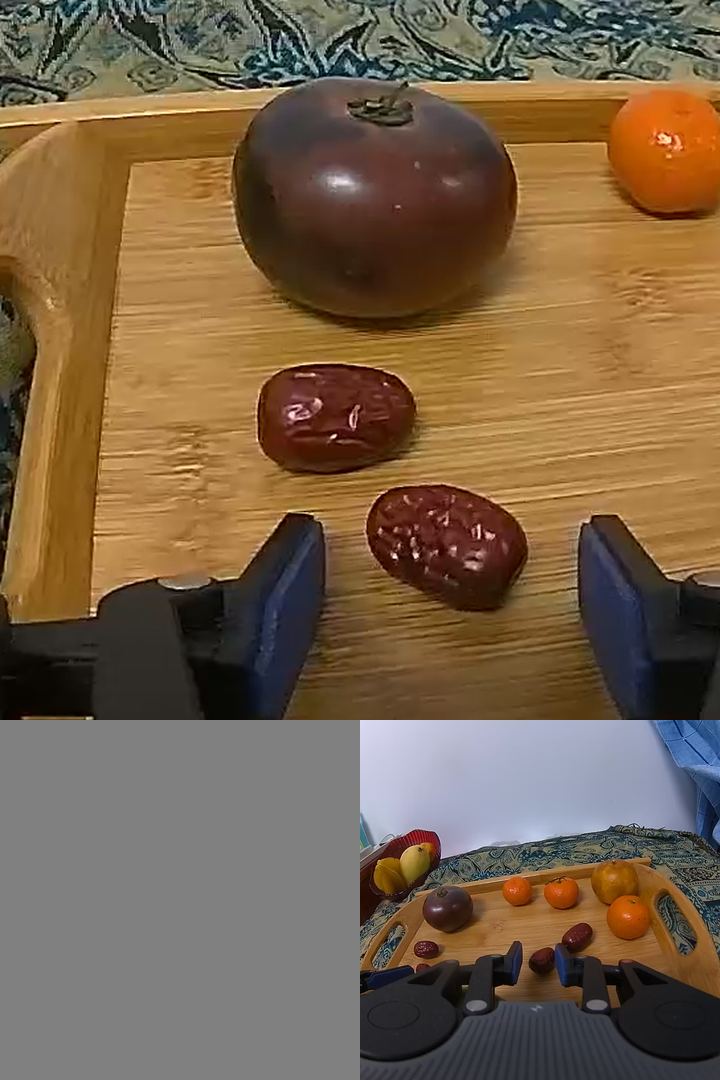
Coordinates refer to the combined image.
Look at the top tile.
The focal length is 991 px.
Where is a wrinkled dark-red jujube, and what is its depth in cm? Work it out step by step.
Position in the image: (448, 543)
Endpoints: (372, 504), (516, 577)
Size in pixels = sqrt((516 - 372)^2 + (577 - 504)^2) = 161 px
Physical size: about 2.8 cm
Distance from the camera = focal length * physical size / size in pixels = 991 * 2.8 / 161 = 17.2 cm
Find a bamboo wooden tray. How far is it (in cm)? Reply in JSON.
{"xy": [64, 203], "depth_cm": 23.7}
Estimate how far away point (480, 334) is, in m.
0.231
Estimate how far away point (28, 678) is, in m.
0.090
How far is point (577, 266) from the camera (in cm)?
25.5
